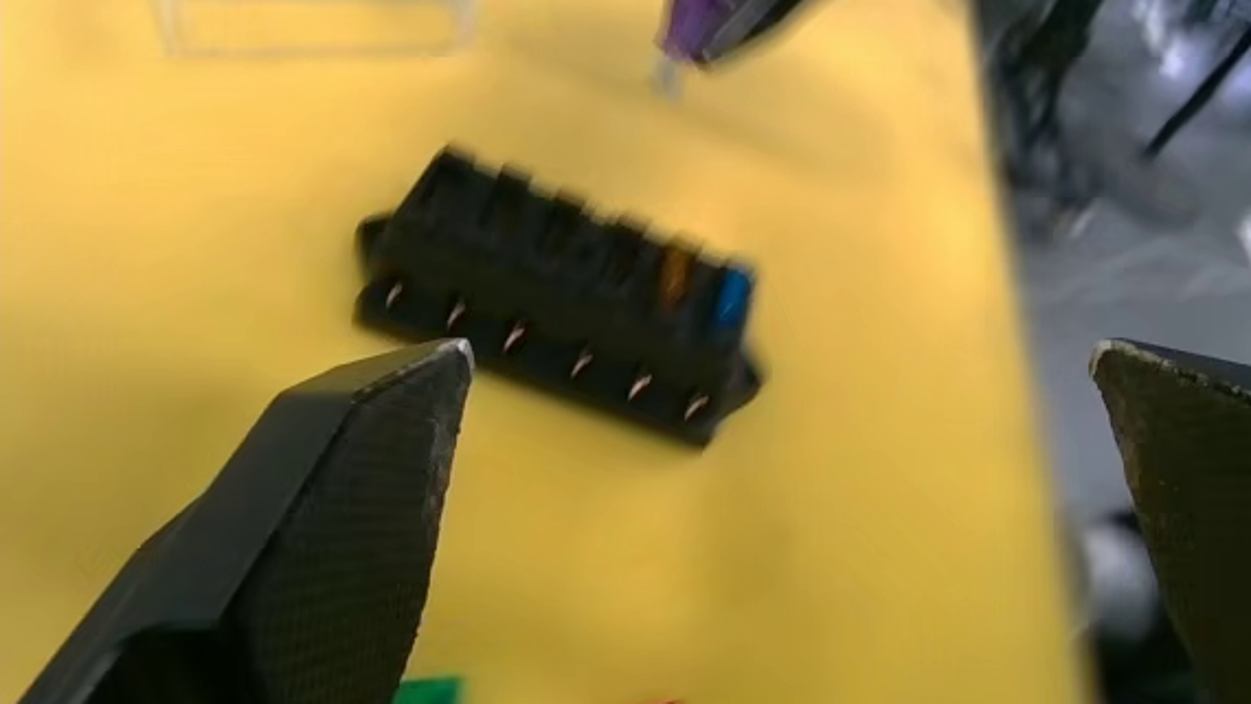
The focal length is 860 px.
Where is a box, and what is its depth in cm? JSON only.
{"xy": [558, 297], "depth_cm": 20.0}
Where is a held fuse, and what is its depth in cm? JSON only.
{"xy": [692, 20], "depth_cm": 14.1}
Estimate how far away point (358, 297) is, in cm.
22.2
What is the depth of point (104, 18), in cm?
25.7
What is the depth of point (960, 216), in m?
0.33
